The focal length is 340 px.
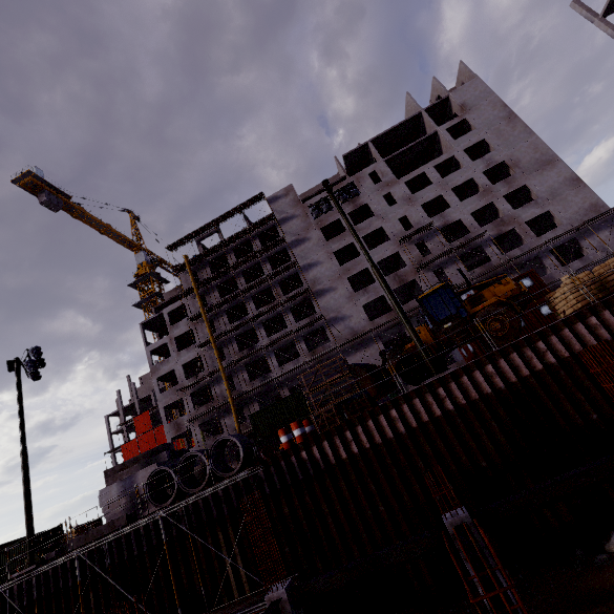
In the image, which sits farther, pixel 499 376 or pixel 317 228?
pixel 317 228

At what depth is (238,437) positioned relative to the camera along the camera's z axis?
15.5m

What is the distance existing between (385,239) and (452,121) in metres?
16.9

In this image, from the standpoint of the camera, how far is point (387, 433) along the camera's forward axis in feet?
43.1

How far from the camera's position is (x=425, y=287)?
38224mm

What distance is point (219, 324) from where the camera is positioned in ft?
137

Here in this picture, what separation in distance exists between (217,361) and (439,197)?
112 ft

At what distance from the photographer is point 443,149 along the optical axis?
44.8 metres

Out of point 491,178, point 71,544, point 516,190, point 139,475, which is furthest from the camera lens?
point 491,178

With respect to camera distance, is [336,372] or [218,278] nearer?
[336,372]

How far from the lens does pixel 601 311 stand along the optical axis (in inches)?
490

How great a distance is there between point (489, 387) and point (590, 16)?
50.7 meters

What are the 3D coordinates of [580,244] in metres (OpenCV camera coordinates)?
(28.55, -6.58, 35.40)

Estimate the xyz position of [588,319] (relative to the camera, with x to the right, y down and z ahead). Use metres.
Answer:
(10.35, 0.46, 12.50)

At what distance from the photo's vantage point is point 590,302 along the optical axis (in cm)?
1369

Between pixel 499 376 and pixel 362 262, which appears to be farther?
pixel 362 262

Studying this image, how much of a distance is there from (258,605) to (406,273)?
34.0 meters

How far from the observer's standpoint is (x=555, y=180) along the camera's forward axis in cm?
3788

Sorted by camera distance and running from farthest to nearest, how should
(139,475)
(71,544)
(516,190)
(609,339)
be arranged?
(516,190) > (139,475) > (71,544) > (609,339)

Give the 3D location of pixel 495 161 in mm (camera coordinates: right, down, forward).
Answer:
(22503, -17425, 40339)

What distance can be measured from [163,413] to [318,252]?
28339mm

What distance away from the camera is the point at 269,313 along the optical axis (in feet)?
138

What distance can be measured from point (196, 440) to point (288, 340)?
1615 centimetres
